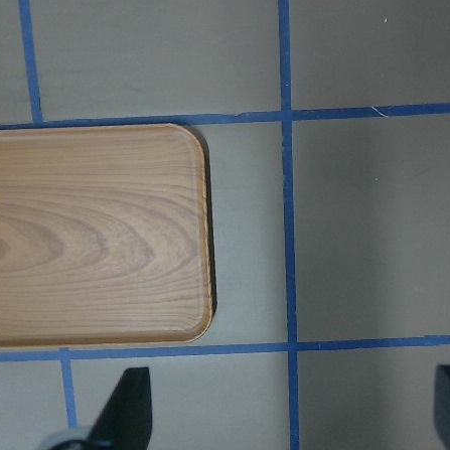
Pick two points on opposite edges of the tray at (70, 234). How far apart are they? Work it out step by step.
Physical size ≈ 22.7 cm
Opposite edges: (65, 127), (71, 345)
Size in pixels = √((71 - 65)² + (345 - 127)²) = 218 px
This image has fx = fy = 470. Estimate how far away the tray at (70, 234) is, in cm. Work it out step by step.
Depth = focal length × physical size / size in pixels = 470 × 22.7 / 218 = 48.9 cm
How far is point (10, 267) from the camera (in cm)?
48.1
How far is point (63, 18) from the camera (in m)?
0.44
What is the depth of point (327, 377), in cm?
50.2
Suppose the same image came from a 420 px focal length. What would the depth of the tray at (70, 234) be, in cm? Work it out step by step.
Depth = focal length × physical size / size in pixels = 420 × 22.7 / 218 = 43.7 cm
